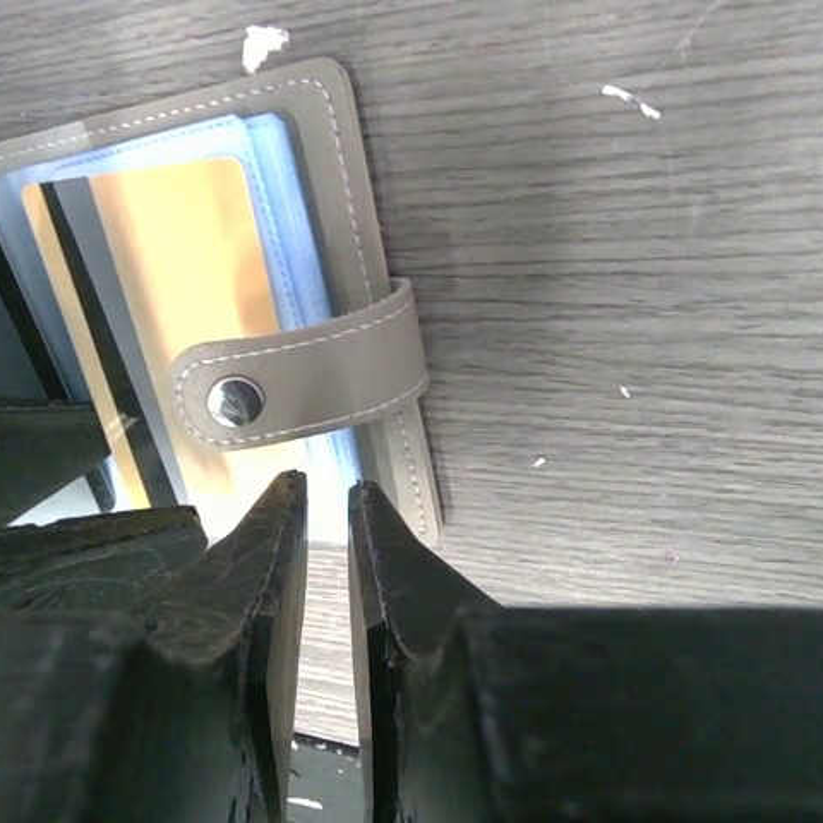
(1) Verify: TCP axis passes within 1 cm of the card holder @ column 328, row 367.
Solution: No
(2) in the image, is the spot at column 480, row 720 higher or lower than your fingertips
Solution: Lower
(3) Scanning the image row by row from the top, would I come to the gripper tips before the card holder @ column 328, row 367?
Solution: No
